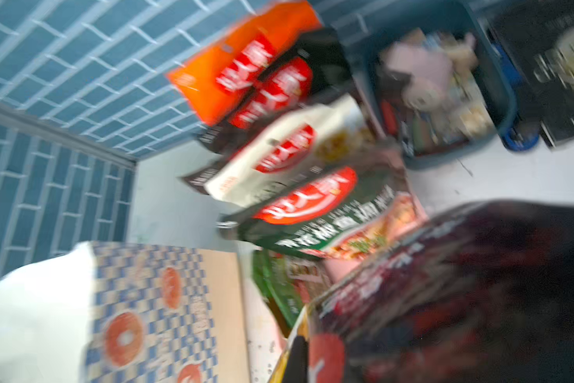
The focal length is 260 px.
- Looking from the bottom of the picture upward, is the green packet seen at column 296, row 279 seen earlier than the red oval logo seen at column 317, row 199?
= yes
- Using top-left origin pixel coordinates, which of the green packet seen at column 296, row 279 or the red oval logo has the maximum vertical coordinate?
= the green packet
